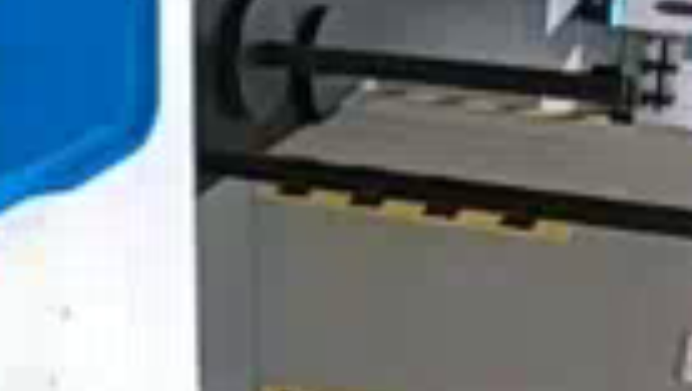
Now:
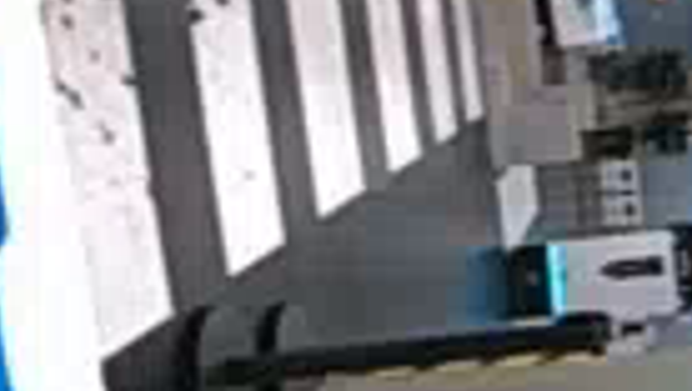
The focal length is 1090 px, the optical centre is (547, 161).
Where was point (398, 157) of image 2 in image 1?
out of view
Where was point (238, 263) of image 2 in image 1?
out of view
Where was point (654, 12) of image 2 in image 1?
out of view
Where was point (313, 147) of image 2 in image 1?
out of view
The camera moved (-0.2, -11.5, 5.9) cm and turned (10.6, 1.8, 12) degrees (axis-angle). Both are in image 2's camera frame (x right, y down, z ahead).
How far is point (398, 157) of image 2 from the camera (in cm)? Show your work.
Same point in image 1: out of view, so can't triangulate
Depth by eye ~ 446.7 cm
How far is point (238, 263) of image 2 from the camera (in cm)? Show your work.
Same point in image 1: out of view, so can't triangulate
Depth by eye ~ 270.7 cm
